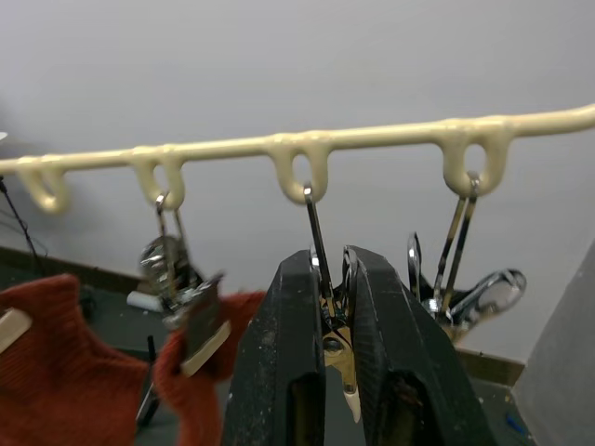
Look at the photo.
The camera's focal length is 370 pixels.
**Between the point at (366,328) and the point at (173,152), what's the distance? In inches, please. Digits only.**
3

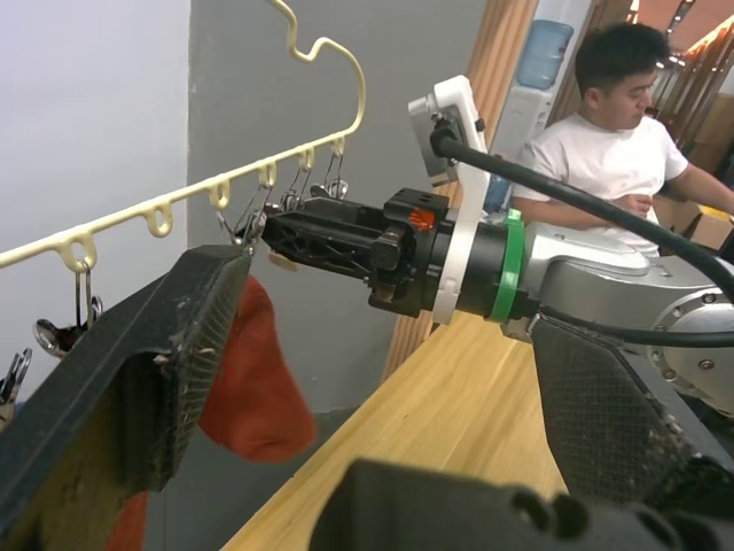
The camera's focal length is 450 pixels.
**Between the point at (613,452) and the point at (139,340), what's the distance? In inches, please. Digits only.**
3

